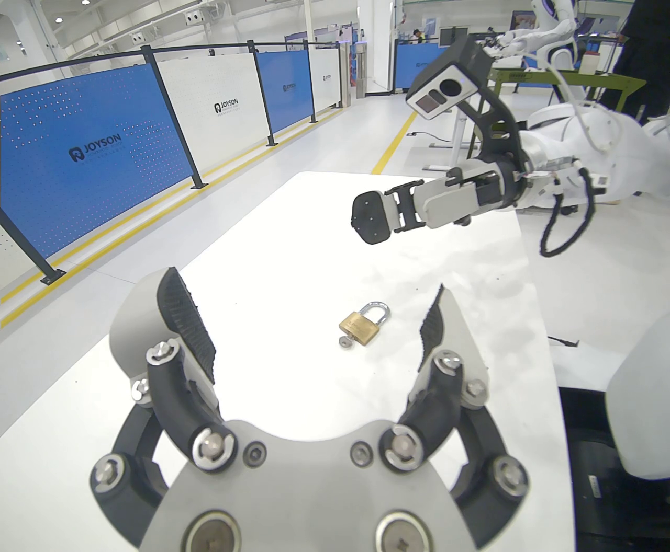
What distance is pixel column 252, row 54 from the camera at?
276.2 cm.

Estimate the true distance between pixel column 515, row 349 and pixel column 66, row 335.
186.7 cm.

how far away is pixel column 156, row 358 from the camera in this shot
7.3 cm.

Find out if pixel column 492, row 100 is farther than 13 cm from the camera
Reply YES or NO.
YES.

